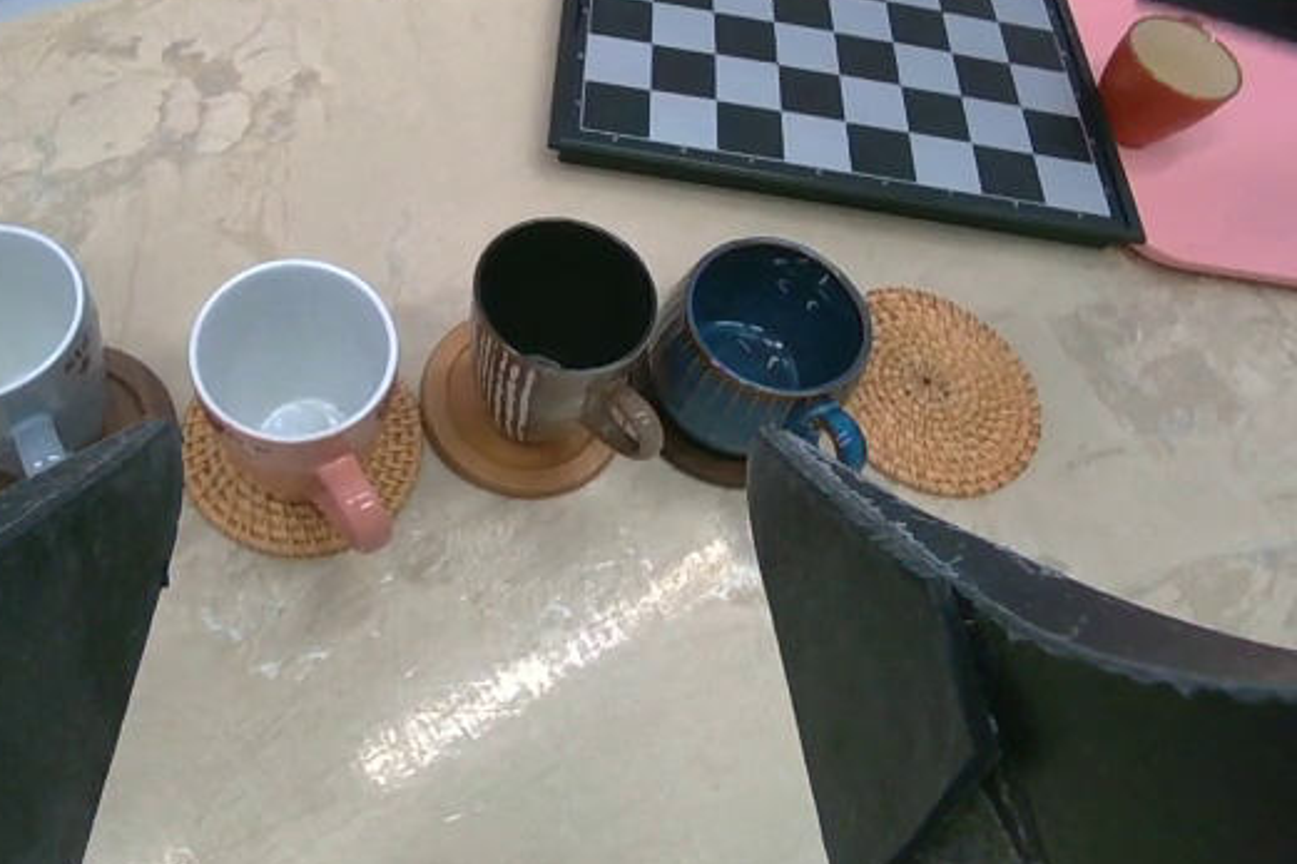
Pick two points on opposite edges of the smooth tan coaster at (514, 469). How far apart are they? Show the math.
Physical size ≈ 8.1 cm
Edges: (426, 368), (569, 492)
Size in pixels = √((569 - 426)² + (492 - 368)²) = 189 px
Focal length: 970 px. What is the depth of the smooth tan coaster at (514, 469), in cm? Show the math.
Depth = focal length · physical size / size in pixels = 970 · 8.1 / 189 = 41.6 cm
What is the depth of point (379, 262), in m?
0.458
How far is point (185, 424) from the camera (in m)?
0.396
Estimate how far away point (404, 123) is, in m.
0.507
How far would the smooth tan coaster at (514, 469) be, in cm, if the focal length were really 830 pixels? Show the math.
Depth = focal length · physical size / size in pixels = 830 · 8.1 / 189 = 35.6 cm
